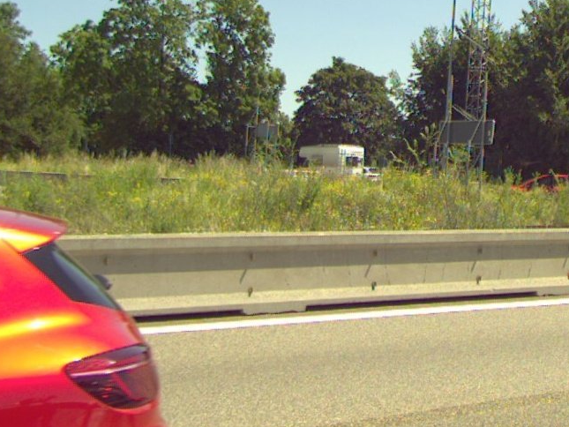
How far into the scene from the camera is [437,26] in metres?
39.2

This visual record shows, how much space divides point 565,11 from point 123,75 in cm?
3054

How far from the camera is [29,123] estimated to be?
67.0m

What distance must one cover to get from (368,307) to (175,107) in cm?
4657

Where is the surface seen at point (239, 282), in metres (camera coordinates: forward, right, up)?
(2.69, -0.13, -0.20)

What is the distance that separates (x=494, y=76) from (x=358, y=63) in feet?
127

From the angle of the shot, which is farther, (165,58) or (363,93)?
(363,93)

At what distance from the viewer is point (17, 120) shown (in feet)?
213

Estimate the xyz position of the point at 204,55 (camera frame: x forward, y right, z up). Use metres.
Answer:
(60.78, -5.46, 10.60)

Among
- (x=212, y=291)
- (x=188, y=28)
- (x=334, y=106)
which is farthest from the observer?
(x=334, y=106)

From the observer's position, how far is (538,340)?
7.61 metres

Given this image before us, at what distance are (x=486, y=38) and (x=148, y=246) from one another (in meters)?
38.2

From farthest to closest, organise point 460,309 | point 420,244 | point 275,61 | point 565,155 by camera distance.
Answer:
point 275,61 > point 565,155 > point 420,244 > point 460,309

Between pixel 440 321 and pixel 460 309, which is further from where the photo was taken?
pixel 460 309

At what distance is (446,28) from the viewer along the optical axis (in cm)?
3699

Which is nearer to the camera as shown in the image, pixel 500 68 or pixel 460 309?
pixel 460 309

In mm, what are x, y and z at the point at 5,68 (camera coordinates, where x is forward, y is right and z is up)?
(64286, -19935, 10092)

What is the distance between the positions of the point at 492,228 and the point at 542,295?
0.98 m

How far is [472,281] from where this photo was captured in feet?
33.9

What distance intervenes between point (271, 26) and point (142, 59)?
8408 millimetres

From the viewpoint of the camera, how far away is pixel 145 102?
53.5 metres

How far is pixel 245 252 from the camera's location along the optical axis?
2.77 meters

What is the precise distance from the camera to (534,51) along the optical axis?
112 feet
